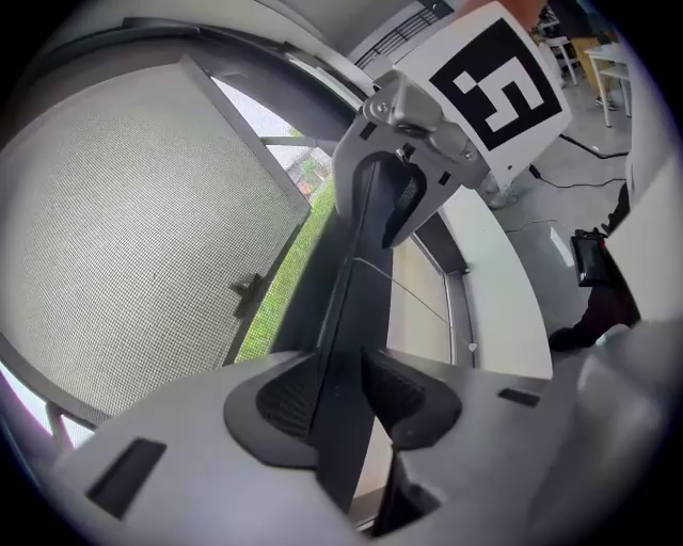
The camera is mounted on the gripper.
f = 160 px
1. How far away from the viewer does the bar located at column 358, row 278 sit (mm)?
137
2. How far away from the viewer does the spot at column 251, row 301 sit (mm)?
353
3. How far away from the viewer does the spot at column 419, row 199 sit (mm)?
124
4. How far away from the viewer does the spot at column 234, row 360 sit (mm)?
290
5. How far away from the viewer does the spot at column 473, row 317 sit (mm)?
557
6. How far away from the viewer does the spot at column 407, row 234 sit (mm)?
152
